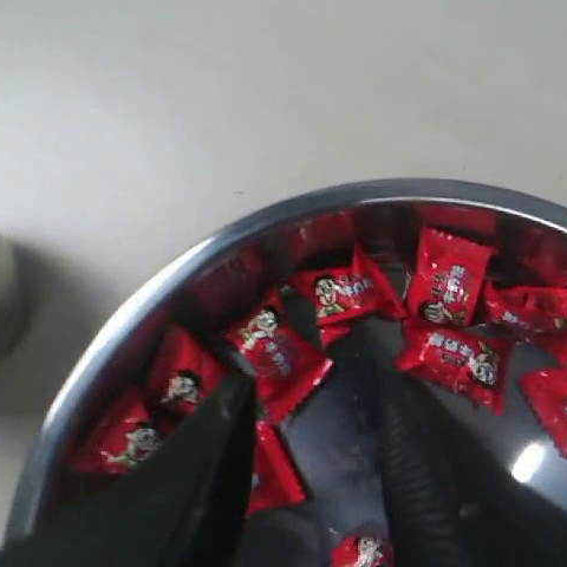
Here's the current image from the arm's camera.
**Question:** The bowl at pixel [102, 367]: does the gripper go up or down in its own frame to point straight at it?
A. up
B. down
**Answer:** B

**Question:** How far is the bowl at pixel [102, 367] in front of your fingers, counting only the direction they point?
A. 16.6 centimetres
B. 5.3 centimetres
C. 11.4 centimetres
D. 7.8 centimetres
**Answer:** B

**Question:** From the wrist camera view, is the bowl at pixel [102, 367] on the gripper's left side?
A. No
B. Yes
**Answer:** B

